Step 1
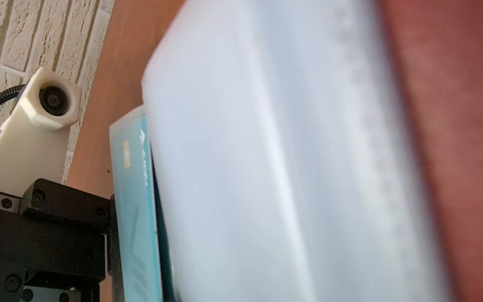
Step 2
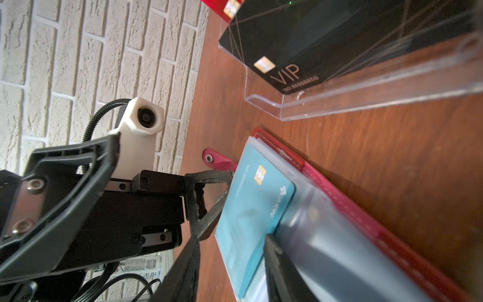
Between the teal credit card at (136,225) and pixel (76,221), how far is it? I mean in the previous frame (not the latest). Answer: Best guess: 6.4 centimeters.
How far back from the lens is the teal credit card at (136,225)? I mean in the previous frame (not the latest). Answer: Roughly 11.1 centimeters from the viewpoint.
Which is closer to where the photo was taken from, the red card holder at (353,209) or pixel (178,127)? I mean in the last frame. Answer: the red card holder at (353,209)
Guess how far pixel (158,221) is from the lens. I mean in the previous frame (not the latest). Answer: Around 9.5 centimeters.
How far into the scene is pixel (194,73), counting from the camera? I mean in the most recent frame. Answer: The depth is 55.3 centimeters.
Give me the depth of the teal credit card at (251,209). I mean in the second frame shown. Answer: About 11.0 centimeters from the camera.
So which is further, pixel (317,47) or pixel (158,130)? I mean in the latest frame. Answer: That would be pixel (158,130).
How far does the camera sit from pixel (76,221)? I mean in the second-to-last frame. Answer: 14.8 centimeters from the camera.
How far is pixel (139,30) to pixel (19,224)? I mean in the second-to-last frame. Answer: The distance is about 23.2 centimeters.
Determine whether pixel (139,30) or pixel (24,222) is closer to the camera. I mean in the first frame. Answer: Pixel (24,222), it seems.
